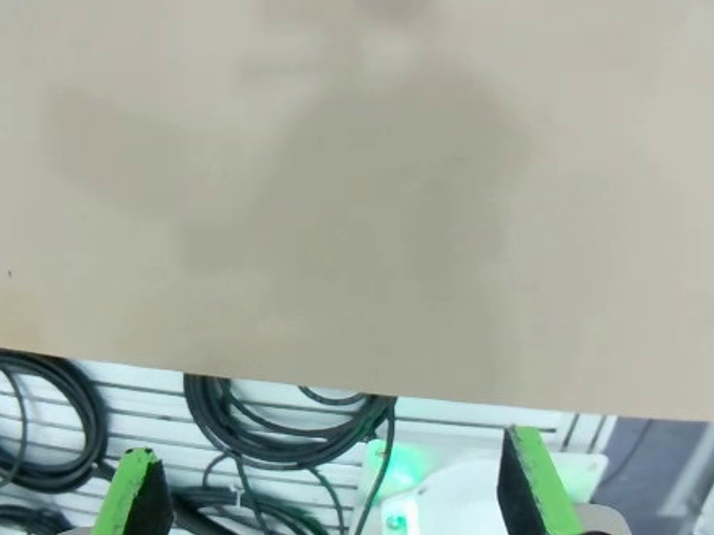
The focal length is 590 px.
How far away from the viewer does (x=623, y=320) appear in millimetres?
316

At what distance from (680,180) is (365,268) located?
17.9cm

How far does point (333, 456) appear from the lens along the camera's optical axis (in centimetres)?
51.0

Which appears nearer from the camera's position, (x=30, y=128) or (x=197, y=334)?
(x=30, y=128)

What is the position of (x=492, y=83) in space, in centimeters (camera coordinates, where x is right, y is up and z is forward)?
(6.5, 8.8, 26.7)

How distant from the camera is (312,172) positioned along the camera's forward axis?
0.926 feet

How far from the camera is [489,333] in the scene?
31.7 centimetres

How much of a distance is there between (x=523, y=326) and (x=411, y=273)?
7.2 centimetres

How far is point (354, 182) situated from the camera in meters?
0.284

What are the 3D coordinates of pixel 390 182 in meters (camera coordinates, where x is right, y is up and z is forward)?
(0.016, 0.042, 0.285)

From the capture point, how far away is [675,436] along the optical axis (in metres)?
1.476

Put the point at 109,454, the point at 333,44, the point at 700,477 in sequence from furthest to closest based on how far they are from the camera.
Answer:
the point at 700,477, the point at 109,454, the point at 333,44

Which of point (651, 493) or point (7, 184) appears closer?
point (7, 184)

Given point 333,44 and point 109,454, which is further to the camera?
point 109,454

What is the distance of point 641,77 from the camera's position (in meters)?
0.264

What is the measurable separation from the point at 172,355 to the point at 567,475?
0.410m

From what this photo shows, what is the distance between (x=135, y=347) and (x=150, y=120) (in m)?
0.130

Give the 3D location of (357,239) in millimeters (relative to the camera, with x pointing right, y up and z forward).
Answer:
(1, 14, 296)

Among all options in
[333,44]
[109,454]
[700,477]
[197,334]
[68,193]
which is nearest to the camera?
[333,44]

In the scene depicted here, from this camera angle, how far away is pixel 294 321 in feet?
1.026

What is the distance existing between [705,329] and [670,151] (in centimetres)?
11.7

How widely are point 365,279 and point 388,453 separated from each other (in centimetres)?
25.4

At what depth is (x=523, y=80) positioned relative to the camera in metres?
0.266
